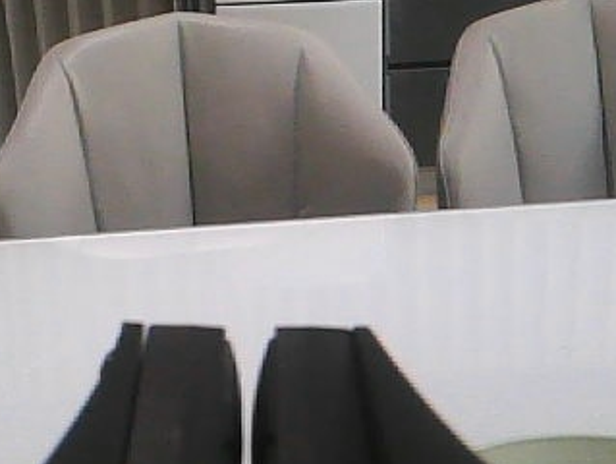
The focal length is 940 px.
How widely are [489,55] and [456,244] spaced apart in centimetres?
43.6

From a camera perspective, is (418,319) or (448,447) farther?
(418,319)

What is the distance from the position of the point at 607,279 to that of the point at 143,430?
0.692m

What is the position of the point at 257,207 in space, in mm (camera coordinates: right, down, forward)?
(-61, -29, 1145)

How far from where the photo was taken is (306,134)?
3.676ft

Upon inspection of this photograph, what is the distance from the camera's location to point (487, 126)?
1.143 metres

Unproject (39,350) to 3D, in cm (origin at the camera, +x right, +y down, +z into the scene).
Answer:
(-18.3, 8.1, 64.2)

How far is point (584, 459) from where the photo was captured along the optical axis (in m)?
0.469

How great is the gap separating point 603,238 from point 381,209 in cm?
31.6

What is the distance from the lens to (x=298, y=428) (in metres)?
0.096

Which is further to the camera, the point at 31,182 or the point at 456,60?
the point at 456,60

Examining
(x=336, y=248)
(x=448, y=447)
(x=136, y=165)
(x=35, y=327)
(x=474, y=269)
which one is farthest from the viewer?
(x=136, y=165)

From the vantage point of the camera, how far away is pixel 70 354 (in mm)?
635

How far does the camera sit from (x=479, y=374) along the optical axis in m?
0.597

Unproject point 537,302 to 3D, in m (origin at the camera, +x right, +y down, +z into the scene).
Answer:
(0.165, 0.050, 0.700)

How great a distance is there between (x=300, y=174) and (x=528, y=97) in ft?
0.996

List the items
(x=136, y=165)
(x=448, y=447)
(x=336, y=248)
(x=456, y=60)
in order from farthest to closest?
(x=456, y=60) → (x=136, y=165) → (x=336, y=248) → (x=448, y=447)

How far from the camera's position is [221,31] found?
115.3cm

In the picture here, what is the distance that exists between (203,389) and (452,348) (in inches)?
21.51

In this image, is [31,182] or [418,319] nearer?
[418,319]

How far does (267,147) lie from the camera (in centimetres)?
113.6

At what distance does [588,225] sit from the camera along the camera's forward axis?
2.813ft

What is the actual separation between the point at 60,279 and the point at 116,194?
1.171 ft
